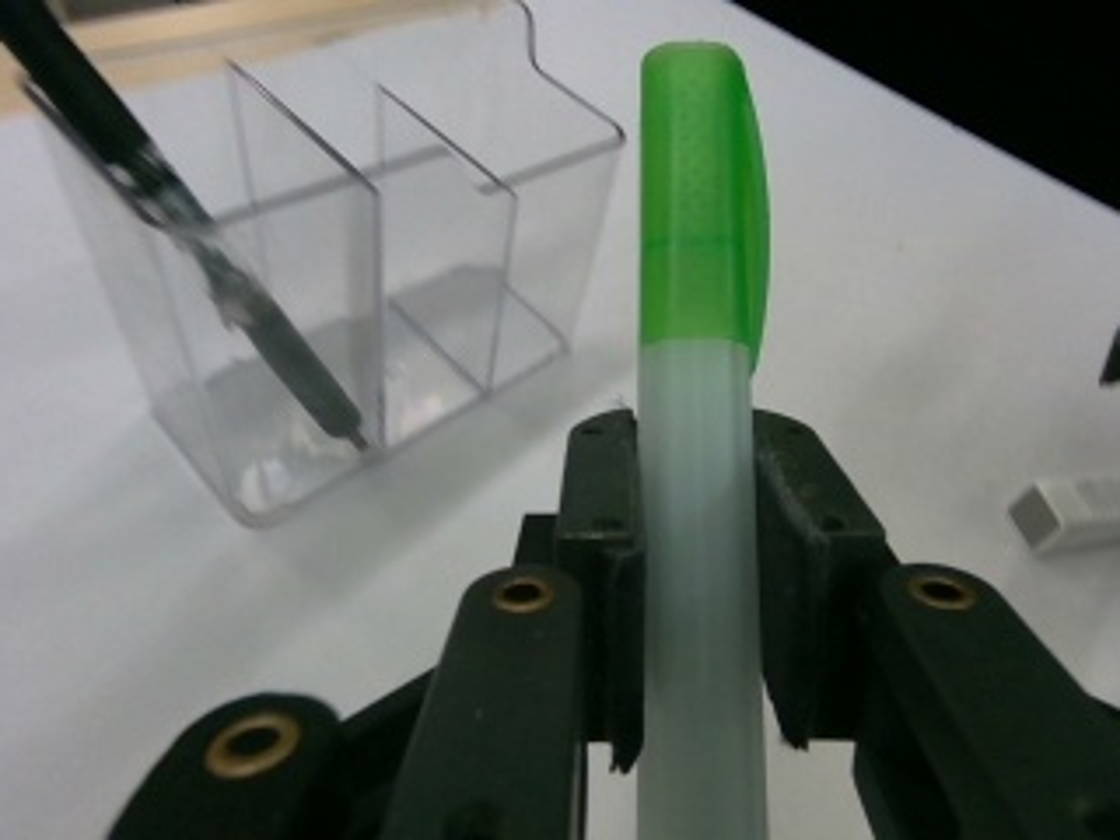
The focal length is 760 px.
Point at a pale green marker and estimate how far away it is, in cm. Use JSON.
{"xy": [701, 778], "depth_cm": 8.4}
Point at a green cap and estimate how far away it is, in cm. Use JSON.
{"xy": [701, 260], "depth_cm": 10.7}
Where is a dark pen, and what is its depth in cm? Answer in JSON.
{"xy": [33, 36], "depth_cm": 14.3}
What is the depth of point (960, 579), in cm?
7.2
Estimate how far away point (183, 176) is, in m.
0.185
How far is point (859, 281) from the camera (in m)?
0.347
